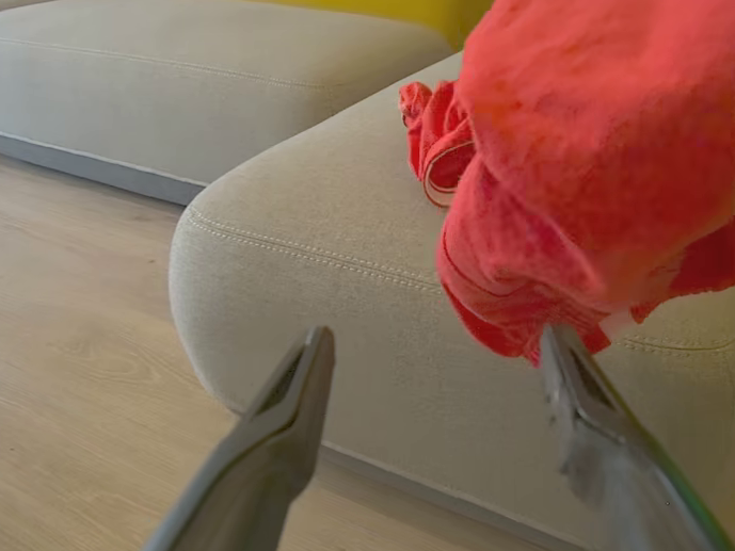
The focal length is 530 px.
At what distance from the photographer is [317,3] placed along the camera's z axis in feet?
4.331

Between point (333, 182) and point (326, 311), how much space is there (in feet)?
0.415

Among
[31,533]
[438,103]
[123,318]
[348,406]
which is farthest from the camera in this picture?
[123,318]

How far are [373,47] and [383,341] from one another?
71.7 centimetres

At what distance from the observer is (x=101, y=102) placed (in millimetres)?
1098

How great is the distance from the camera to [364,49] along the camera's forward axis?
959 millimetres

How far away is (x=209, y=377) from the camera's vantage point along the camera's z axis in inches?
23.77

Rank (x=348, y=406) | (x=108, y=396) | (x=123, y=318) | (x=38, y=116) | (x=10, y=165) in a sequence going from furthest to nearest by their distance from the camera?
1. (x=10, y=165)
2. (x=38, y=116)
3. (x=123, y=318)
4. (x=108, y=396)
5. (x=348, y=406)

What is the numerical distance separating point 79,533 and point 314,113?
64.1 centimetres

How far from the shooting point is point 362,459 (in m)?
0.544

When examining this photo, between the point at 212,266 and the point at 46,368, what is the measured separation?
493 mm

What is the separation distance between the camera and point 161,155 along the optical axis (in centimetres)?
108.6

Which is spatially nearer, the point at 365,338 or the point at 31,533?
the point at 365,338

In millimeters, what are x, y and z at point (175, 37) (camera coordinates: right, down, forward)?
(-360, -452, 1051)

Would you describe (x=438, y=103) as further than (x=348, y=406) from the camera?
No

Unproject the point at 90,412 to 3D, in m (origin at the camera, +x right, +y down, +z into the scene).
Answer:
(-0.376, 0.189, 0.777)

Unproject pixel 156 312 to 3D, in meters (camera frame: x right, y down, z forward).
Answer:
(-0.350, 0.063, 0.943)

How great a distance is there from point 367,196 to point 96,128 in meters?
0.889

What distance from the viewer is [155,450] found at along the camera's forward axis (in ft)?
2.354

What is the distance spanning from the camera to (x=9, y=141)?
1339 millimetres

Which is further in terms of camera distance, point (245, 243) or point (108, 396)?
point (108, 396)

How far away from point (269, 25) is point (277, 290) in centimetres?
81.8

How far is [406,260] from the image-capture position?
42.7 cm
